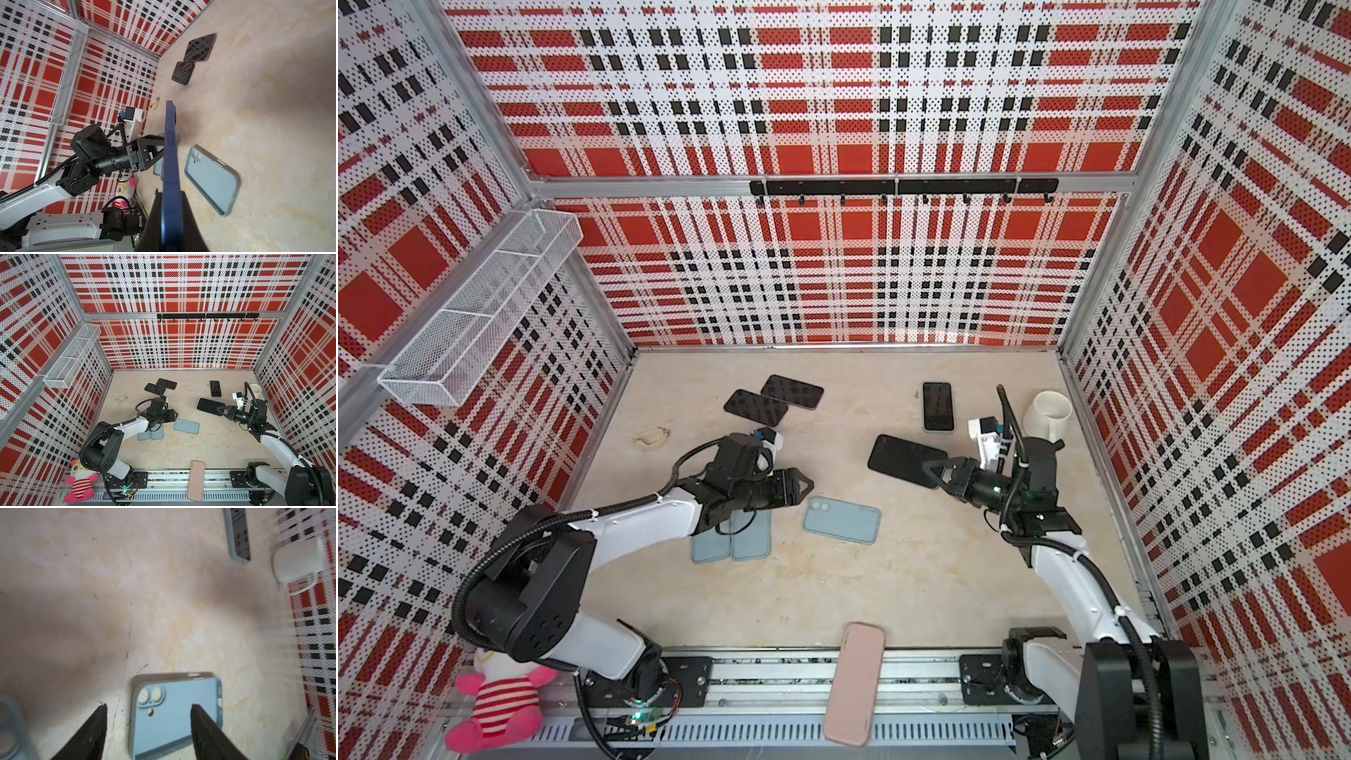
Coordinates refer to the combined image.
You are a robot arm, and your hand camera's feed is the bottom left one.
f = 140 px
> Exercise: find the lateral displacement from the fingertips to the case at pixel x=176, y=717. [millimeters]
34 mm to the right.
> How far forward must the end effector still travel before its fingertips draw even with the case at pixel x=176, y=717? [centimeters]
5.2 cm.
